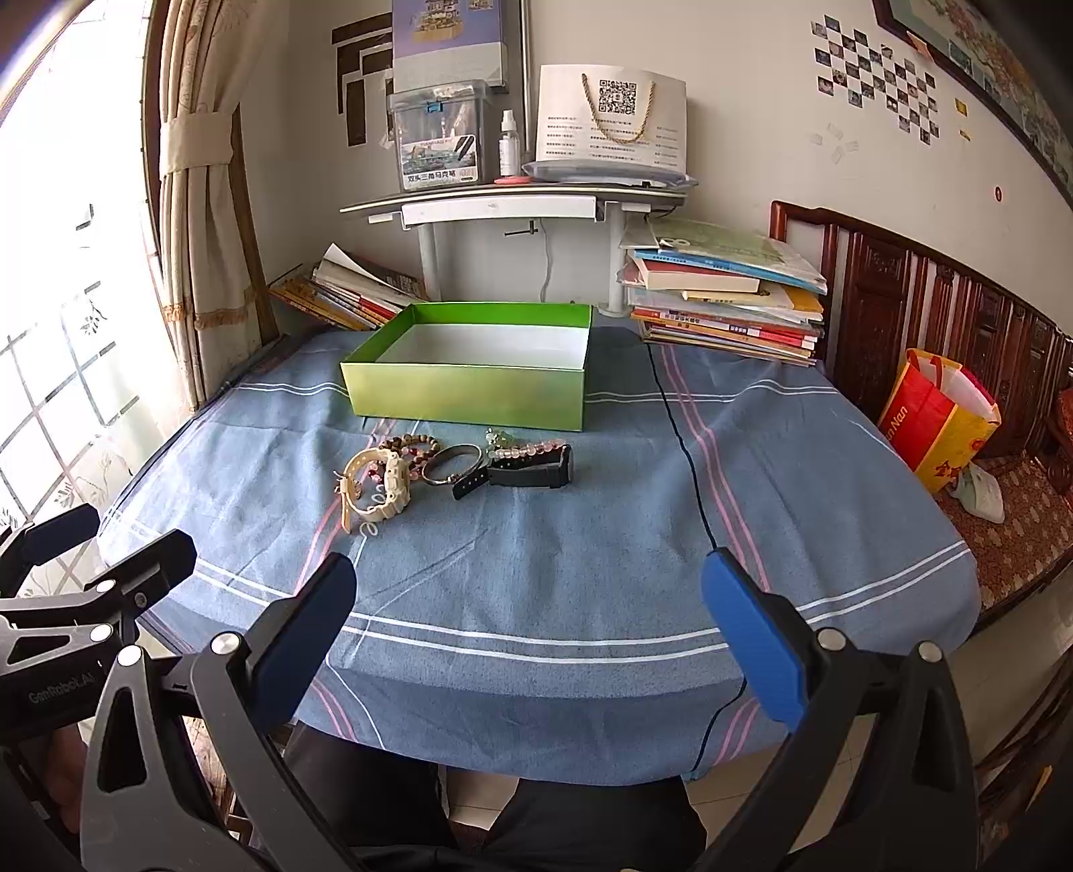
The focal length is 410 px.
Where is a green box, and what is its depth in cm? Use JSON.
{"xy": [493, 370], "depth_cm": 40.6}
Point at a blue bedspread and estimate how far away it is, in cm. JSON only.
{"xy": [534, 634], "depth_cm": 25.4}
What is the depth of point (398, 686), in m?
0.239
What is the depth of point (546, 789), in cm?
29.8
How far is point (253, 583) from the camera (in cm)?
27.7
